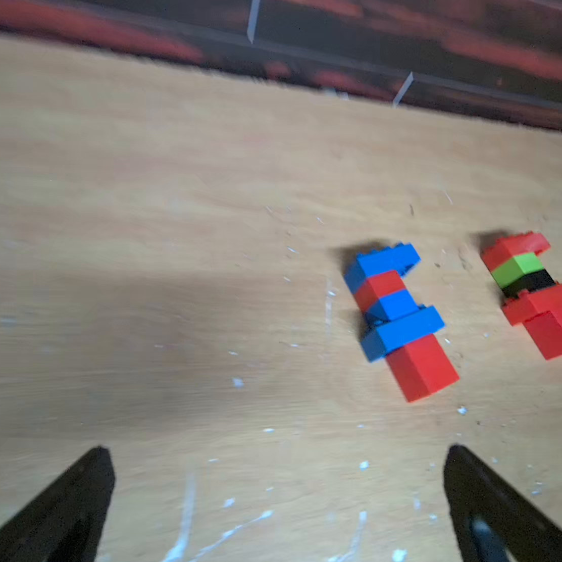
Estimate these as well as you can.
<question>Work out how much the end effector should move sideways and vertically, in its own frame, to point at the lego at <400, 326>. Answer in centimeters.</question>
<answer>10.5 centimeters to the right; 7.6 centimeters down.</answer>
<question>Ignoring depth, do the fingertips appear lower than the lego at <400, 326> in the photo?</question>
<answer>Yes.</answer>
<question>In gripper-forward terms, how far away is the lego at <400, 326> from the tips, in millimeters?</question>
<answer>165 millimeters.</answer>
